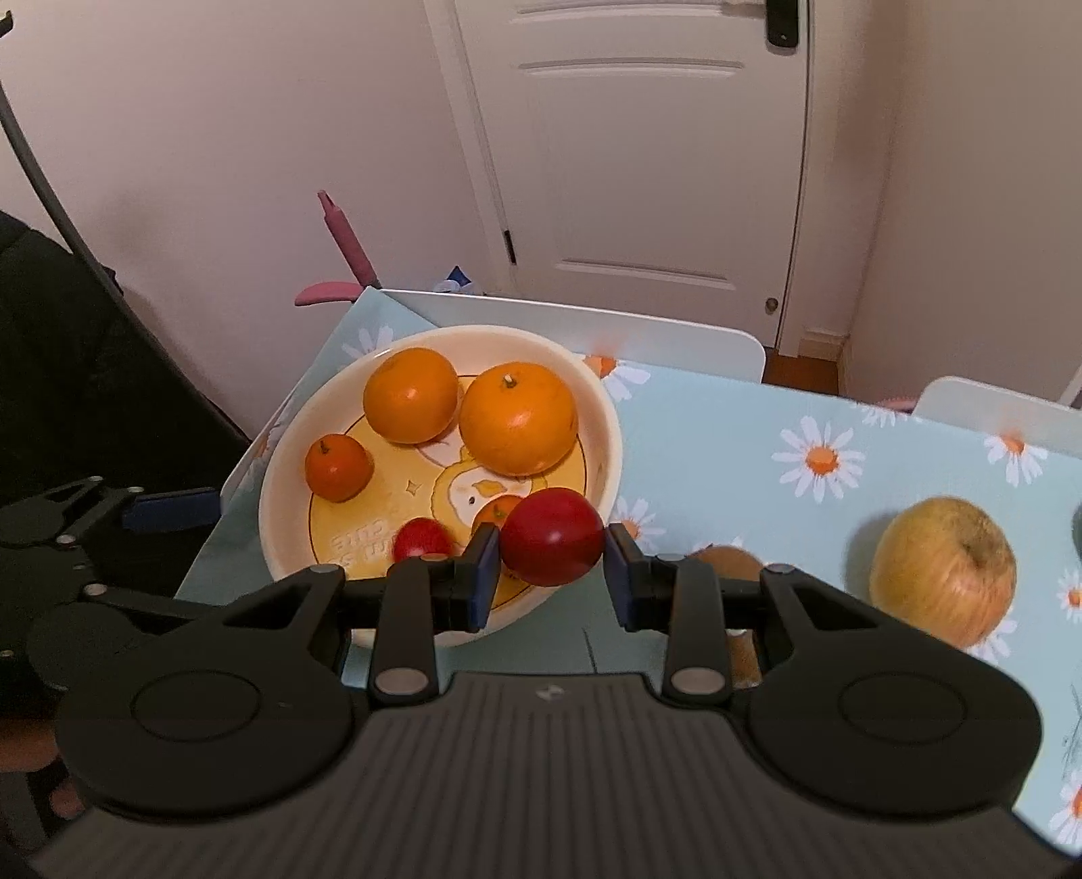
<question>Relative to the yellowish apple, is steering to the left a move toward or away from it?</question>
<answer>away from</answer>
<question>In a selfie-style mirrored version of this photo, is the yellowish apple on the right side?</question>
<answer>no</answer>
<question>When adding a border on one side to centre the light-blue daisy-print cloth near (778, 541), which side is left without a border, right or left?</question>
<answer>left</answer>
